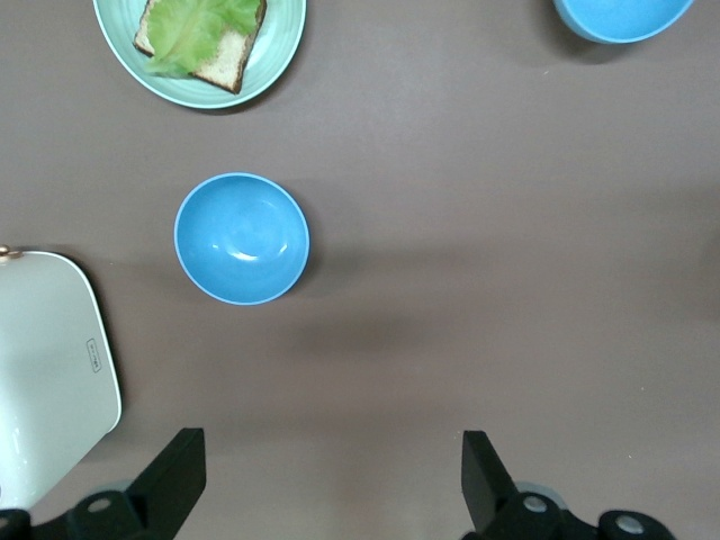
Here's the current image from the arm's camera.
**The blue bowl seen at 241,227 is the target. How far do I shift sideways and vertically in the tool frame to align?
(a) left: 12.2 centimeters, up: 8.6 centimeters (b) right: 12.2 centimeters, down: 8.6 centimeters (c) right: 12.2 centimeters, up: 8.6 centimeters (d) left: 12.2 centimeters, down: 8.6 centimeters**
(a)

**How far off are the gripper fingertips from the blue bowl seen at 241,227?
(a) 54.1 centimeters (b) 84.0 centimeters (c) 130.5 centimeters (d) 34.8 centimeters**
(d)

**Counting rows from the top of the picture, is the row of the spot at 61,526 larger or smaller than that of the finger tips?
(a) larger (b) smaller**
(a)

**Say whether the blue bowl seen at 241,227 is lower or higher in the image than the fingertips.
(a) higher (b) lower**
(a)

